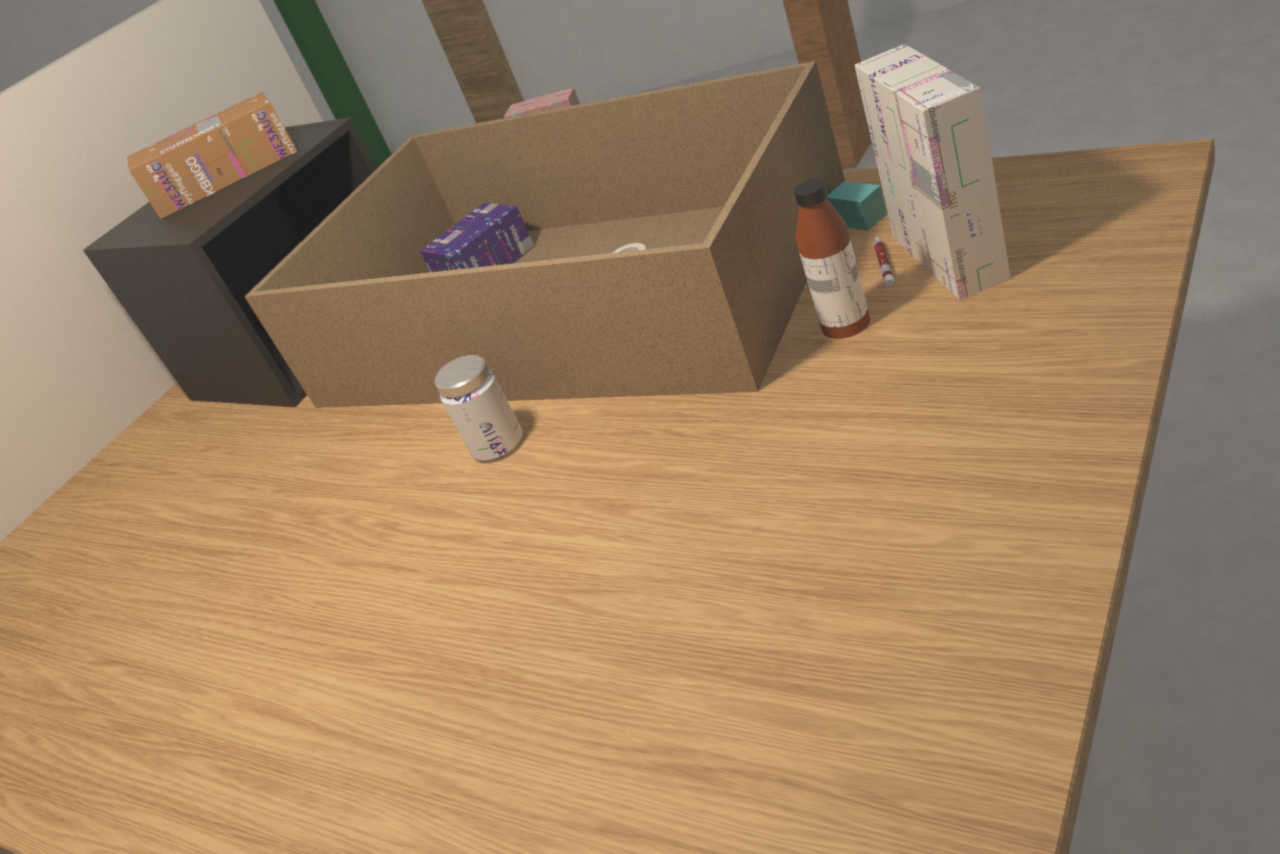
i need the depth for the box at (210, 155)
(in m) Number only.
1.38
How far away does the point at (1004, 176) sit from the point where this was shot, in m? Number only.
1.28
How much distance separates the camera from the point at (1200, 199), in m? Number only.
1.12
